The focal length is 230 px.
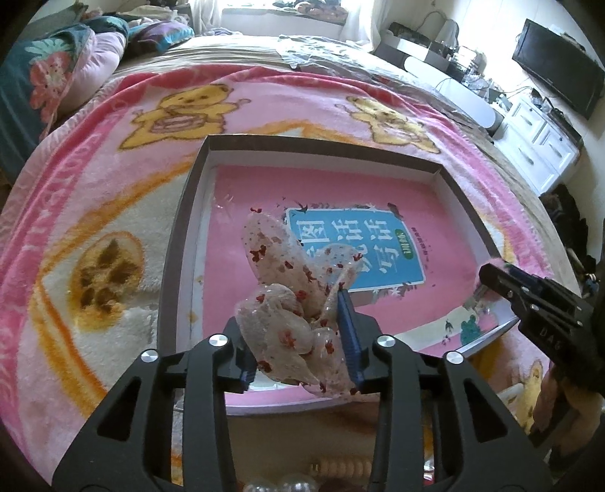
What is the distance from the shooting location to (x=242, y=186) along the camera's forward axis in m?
0.217

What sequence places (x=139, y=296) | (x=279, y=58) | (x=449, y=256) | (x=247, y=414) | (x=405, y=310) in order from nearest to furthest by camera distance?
1. (x=247, y=414)
2. (x=139, y=296)
3. (x=405, y=310)
4. (x=449, y=256)
5. (x=279, y=58)

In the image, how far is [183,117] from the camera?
0.935 feet

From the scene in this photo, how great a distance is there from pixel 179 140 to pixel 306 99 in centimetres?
24.8

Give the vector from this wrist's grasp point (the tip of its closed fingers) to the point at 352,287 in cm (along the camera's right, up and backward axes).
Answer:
(4.0, -0.1, -4.6)

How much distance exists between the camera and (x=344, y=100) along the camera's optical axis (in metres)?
0.412

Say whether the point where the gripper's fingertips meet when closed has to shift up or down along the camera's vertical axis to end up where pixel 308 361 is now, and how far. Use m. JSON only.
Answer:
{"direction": "down", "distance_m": 0.018}

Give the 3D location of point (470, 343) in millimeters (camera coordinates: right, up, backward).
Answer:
(160, -96, -163)

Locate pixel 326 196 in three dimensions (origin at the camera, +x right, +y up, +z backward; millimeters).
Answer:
(25, 46, -232)

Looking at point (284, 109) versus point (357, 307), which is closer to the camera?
point (357, 307)

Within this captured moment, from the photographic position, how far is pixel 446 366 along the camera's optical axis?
0.058 m

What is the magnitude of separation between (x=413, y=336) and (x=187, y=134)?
1.119ft

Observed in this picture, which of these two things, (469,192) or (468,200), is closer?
(468,200)

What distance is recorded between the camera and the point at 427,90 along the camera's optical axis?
74.9 centimetres

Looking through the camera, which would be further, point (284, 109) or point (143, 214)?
point (284, 109)

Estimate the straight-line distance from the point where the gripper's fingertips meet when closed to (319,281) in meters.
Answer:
0.023

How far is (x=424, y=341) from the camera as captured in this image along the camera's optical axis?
159 millimetres

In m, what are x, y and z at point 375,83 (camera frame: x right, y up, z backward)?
(0.219, 0.470, -0.552)

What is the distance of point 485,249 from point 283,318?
25.2 centimetres

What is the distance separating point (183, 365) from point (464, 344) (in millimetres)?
221

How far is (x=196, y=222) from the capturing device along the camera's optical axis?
17.3 centimetres

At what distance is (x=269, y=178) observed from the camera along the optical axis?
229mm

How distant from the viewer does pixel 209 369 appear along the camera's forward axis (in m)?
0.062

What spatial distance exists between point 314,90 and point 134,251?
444 millimetres

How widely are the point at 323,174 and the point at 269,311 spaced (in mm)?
194

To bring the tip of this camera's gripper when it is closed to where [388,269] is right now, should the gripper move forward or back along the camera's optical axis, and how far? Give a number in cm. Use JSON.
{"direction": "forward", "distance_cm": 6.2}

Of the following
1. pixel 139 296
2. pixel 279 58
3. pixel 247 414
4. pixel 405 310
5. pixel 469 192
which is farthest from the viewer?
pixel 279 58
